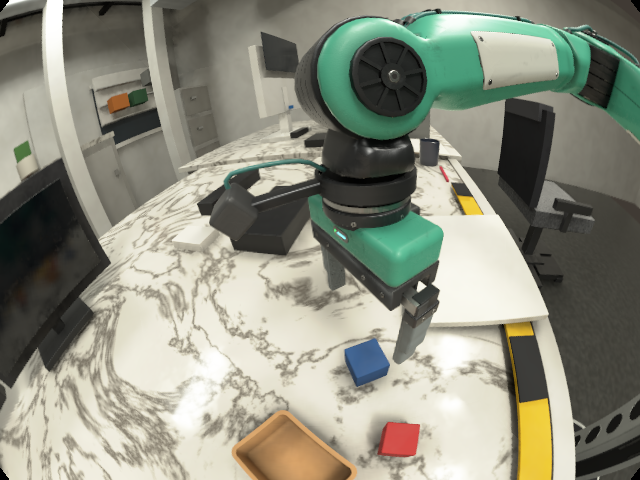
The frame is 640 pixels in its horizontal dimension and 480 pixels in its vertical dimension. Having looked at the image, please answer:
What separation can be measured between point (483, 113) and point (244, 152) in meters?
3.351

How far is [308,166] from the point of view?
115.6 centimetres

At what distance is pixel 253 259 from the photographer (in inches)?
22.58

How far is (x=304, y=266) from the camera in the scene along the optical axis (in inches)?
20.90

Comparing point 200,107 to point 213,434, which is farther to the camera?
point 200,107

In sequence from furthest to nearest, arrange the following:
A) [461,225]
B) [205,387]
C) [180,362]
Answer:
[461,225] → [180,362] → [205,387]

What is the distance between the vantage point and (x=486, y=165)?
298.1 cm

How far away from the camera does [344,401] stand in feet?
0.909

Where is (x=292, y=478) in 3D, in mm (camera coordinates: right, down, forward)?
(-34, 296, 185)

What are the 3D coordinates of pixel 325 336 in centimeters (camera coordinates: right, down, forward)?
(0.9, 16.2, 37.5)

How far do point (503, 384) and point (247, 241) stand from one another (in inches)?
24.26

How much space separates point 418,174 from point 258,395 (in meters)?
0.965

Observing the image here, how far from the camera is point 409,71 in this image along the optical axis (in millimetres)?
85

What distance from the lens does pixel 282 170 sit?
1.156m

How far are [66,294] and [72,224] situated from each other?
189 mm

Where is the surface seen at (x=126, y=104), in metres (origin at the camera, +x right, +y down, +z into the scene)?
(-2.742, -1.920, 2.157)

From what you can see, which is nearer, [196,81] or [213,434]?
[213,434]

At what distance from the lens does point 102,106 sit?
1.904 m

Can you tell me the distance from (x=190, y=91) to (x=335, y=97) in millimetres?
4522

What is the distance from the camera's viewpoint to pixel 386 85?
0.087 meters

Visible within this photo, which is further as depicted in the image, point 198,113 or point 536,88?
point 198,113

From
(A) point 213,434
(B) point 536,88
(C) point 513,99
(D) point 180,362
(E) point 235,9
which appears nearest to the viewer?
(B) point 536,88

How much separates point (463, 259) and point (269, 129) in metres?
2.716
